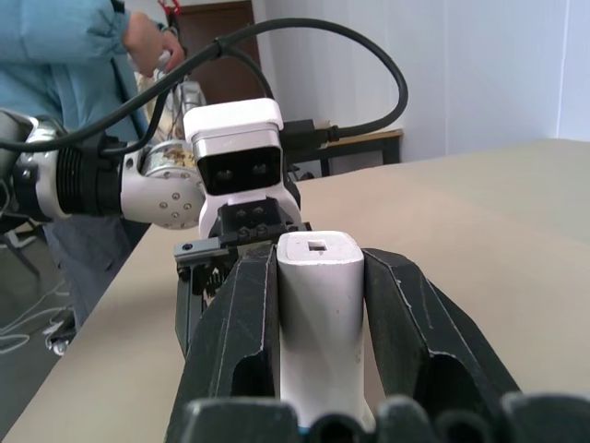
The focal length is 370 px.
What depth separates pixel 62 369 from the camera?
230 millimetres

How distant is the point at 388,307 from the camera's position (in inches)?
2.96

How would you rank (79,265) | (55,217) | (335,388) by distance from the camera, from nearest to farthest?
(335,388)
(55,217)
(79,265)

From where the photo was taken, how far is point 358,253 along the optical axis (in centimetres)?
9.1

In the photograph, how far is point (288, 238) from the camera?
0.10 meters

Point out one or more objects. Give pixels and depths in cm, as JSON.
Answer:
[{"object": "light blue jacket", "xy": [64, 36], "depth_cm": 71.2}, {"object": "white charger", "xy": [318, 323], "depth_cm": 9.1}]

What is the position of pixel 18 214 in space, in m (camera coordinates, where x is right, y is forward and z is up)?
(-0.183, 0.242, 0.004)

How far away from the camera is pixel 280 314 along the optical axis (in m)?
0.09

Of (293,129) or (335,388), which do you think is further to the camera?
(293,129)

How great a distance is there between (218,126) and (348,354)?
117 millimetres

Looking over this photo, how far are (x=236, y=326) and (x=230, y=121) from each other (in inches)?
5.00

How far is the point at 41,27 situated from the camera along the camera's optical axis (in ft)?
2.29

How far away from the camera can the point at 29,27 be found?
0.69m

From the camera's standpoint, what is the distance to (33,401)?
0.678ft

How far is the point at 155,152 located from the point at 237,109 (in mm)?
109

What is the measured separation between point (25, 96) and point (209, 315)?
950mm

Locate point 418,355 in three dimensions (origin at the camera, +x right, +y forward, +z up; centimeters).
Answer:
(2.2, 6.1, -2.3)

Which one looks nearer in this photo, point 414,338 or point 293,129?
point 414,338
